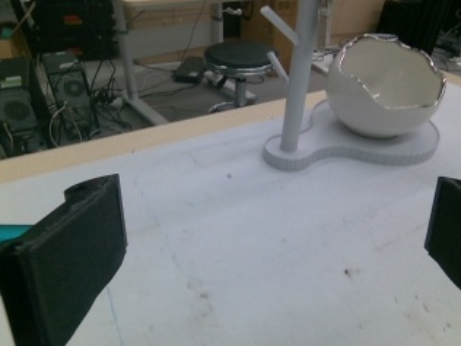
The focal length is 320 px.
[request] If this photo were rotated 180 degrees, which side would the white bowl @ (385, 82) be on, right or left?
[reply] Left
[request] Where would you grab the white bowl @ (385, 82), its left or right side, to pull it out toward the nearest side edge of the image?
[reply] Right
